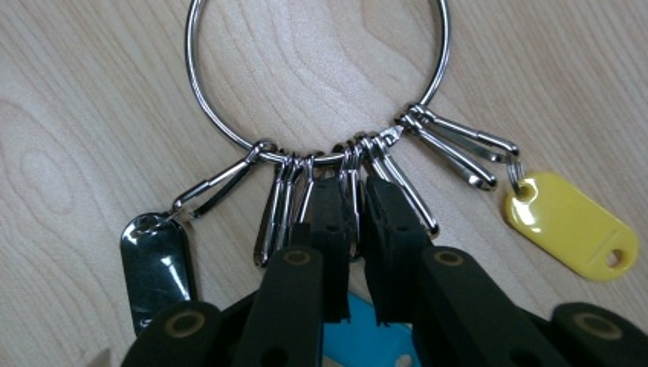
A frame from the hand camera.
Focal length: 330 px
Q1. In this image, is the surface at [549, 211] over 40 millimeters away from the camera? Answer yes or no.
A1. yes

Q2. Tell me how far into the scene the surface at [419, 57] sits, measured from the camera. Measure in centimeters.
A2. 11.3

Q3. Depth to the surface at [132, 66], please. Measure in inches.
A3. 4.3

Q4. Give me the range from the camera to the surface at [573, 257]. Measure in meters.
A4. 0.110

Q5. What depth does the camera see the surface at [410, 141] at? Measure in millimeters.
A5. 113

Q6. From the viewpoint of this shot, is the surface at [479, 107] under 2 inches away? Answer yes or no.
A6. no

